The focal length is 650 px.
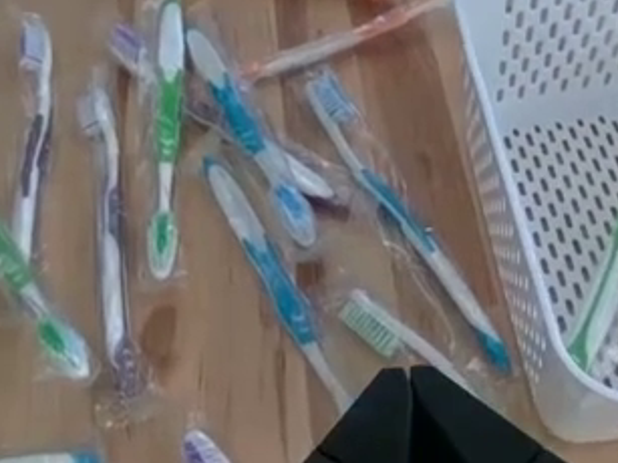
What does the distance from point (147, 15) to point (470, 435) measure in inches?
15.43

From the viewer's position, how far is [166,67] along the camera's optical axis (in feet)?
1.214

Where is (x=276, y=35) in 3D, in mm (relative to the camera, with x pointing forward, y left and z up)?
(391, 18, 113)

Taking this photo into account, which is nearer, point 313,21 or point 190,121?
point 190,121

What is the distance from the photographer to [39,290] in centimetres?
30.9

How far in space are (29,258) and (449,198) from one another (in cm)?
20.5

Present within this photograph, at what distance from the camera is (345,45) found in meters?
0.375

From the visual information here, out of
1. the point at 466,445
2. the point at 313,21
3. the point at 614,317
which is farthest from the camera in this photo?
the point at 313,21

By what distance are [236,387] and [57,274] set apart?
0.109 metres

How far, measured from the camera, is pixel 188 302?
0.993ft

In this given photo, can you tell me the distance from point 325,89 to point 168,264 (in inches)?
4.87

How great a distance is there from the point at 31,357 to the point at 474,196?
0.711 ft

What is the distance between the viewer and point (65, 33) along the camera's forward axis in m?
0.416

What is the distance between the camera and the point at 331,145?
1.114 feet

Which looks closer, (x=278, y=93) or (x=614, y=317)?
(x=614, y=317)

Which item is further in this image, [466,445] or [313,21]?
[313,21]

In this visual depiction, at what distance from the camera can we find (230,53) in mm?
386

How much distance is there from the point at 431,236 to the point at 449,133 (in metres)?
0.066

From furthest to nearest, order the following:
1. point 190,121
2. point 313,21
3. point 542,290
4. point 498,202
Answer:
point 313,21 > point 190,121 > point 498,202 > point 542,290

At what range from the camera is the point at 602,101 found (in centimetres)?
32.6

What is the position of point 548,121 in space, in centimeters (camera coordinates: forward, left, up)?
(32.6, -12.1, 5.5)

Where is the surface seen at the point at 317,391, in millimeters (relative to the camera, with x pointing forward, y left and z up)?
(270, -4, -67)

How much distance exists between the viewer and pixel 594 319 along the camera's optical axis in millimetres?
260
